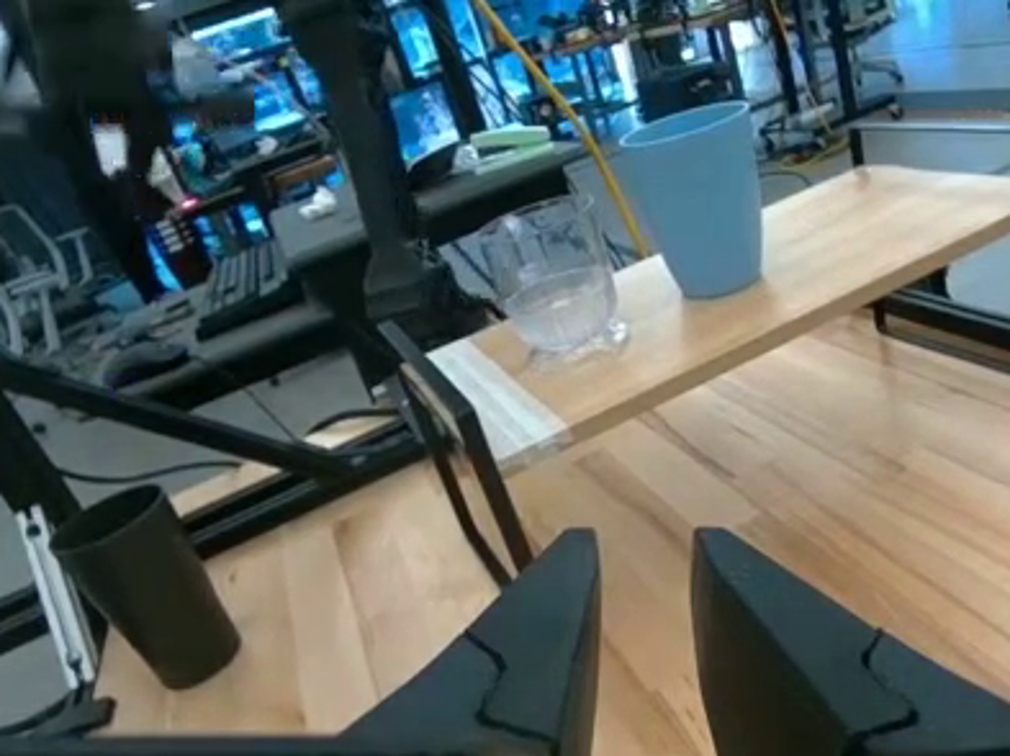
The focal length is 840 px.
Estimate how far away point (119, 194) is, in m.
0.518
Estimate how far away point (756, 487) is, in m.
0.590
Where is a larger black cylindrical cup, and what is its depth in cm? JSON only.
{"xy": [124, 551], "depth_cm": 52.8}
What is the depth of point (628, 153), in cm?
49.3
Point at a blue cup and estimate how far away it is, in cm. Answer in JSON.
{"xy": [682, 168], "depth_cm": 47.9}
